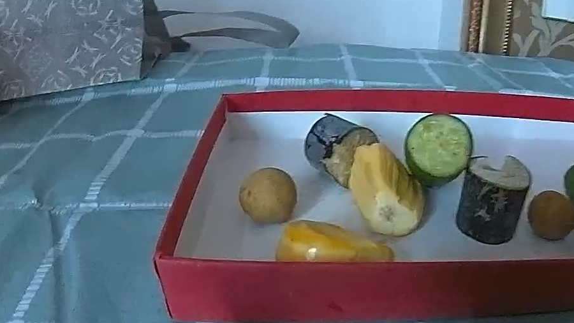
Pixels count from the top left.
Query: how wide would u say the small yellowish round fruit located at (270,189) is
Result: approximately 29 mm
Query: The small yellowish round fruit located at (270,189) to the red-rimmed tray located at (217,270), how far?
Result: approximately 72 mm
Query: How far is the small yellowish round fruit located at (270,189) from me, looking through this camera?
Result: approximately 232 mm
